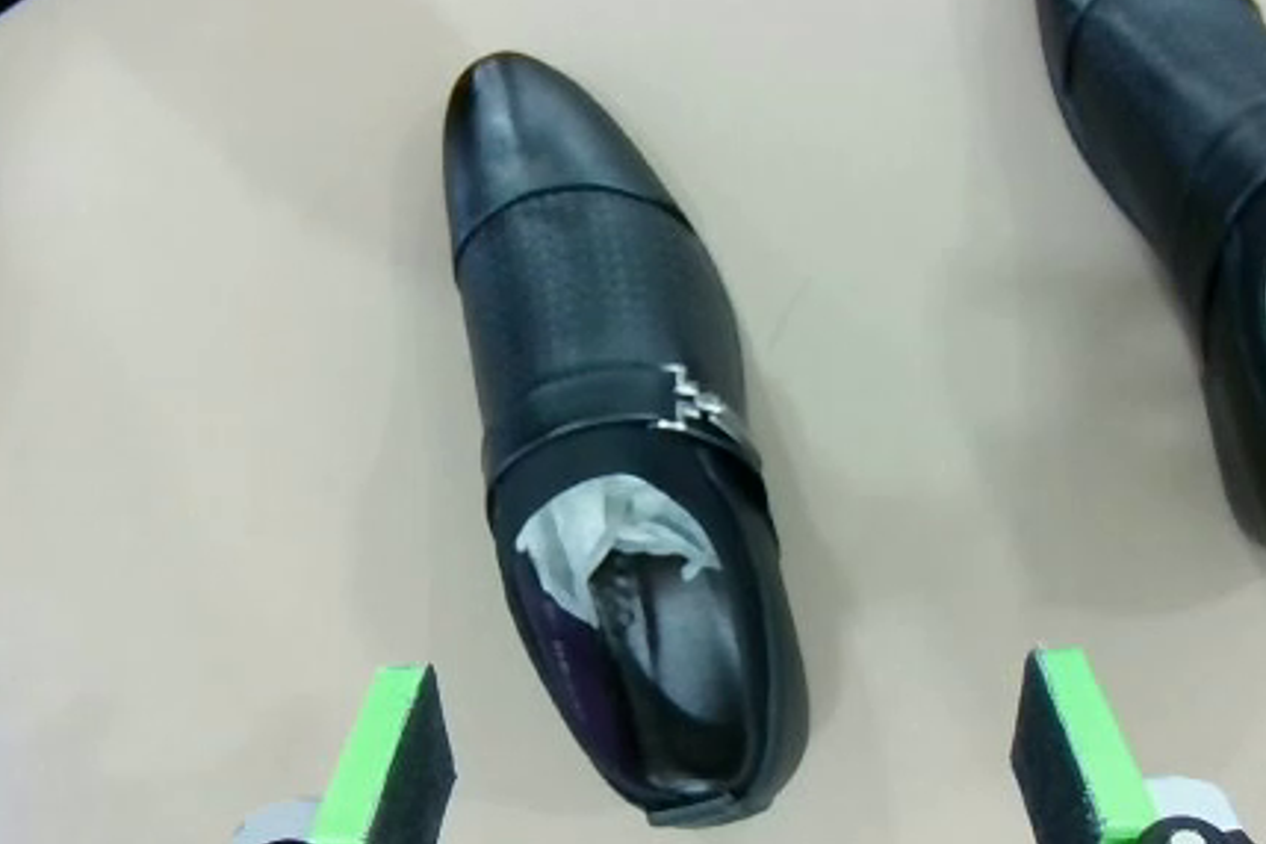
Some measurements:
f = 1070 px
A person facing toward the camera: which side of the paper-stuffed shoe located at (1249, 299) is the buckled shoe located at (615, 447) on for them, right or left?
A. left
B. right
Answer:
B. right
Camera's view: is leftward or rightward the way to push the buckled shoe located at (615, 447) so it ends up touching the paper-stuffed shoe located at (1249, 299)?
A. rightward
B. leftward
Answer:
A. rightward
